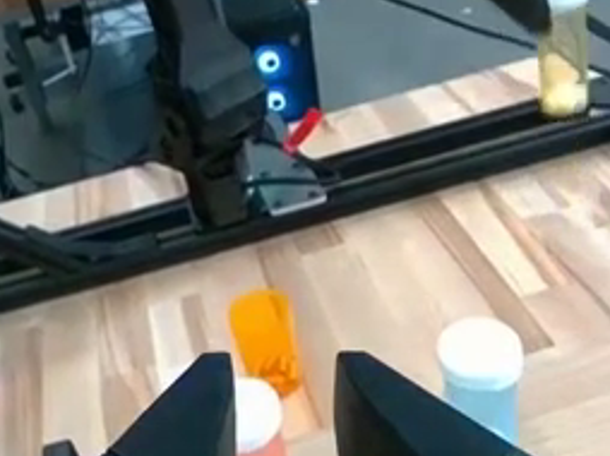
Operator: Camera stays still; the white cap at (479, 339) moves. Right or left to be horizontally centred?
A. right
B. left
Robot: B.
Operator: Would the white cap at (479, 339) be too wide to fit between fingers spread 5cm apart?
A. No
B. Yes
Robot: A.
